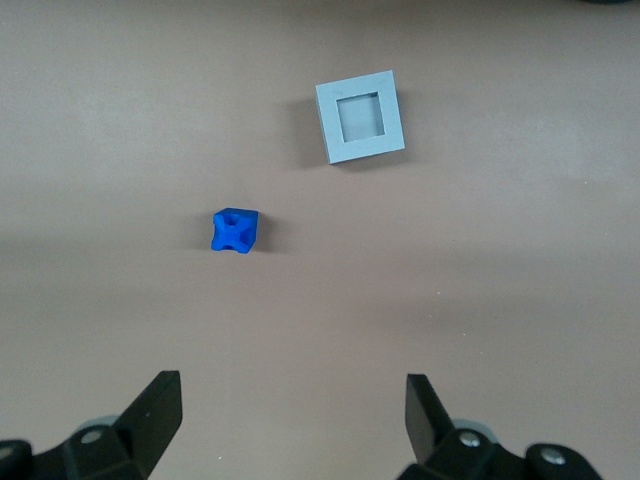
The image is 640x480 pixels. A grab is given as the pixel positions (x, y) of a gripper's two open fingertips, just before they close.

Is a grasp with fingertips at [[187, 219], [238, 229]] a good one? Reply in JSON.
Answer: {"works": false, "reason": "finger_hits_object"}

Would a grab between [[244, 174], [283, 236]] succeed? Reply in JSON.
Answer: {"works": false, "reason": "misses"}

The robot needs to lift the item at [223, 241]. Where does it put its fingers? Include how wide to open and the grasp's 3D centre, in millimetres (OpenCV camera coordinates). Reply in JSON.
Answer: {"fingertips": [[209, 229], [260, 234]], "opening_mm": 64, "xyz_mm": [-112, -11, 482]}

